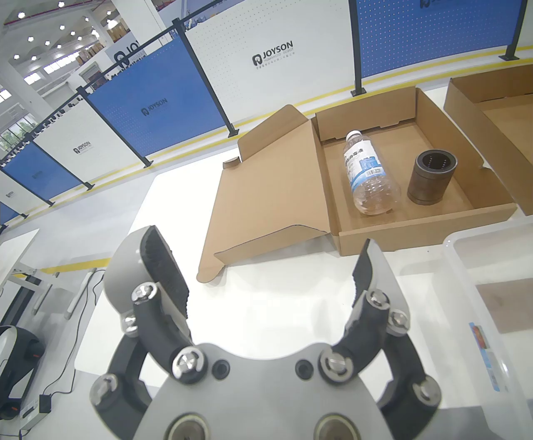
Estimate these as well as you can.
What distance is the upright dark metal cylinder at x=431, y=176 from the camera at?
0.263 m or so.
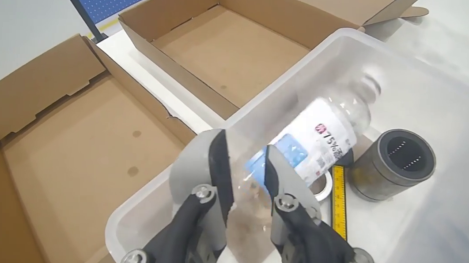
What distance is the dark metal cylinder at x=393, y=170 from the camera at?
0.171 m or so.
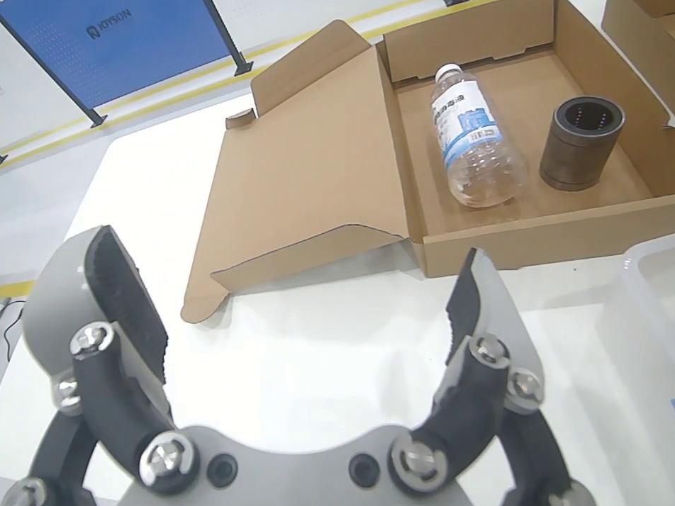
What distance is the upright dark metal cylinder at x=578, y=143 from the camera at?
0.266 m or so.
